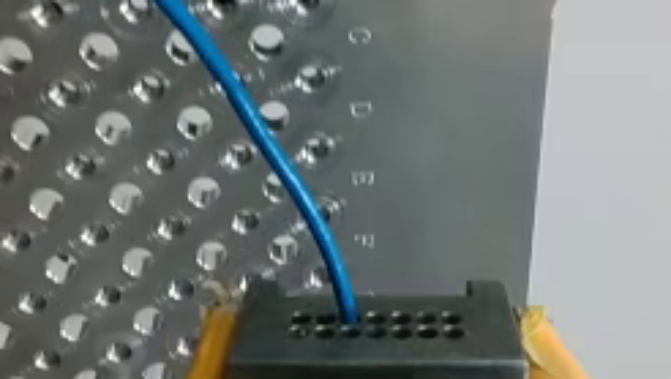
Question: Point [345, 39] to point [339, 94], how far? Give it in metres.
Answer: 0.014 metres.

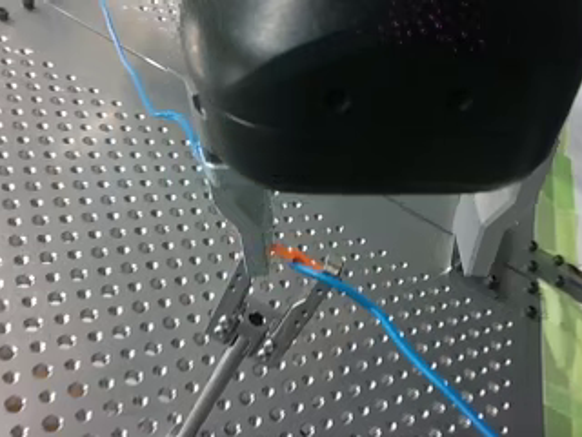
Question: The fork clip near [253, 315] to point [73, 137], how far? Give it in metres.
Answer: 0.256 metres.

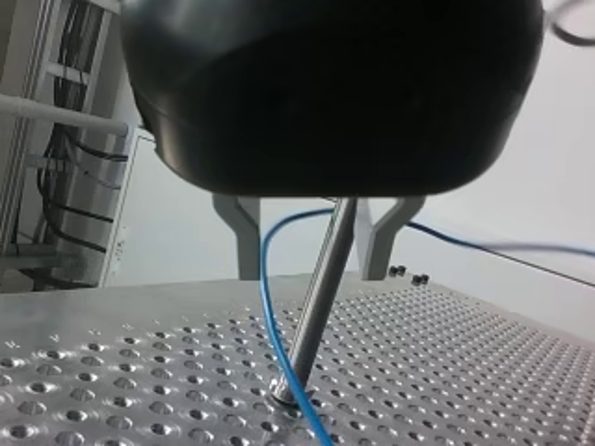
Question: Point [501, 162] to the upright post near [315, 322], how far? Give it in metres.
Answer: 1.213 metres.

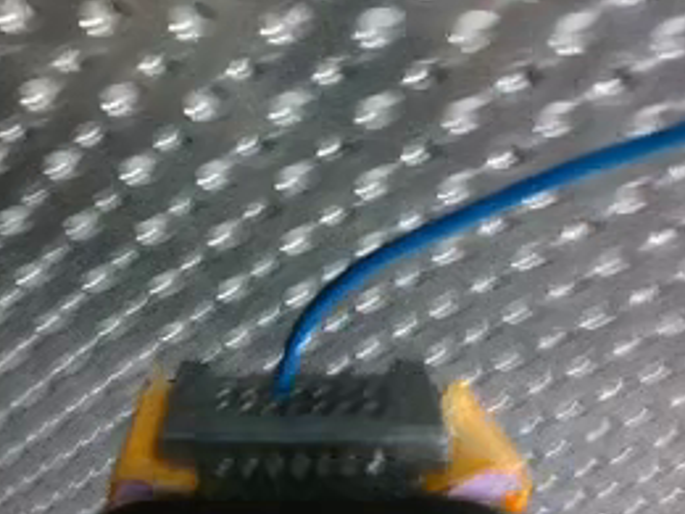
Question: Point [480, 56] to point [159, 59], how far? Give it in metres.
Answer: 0.071 metres.

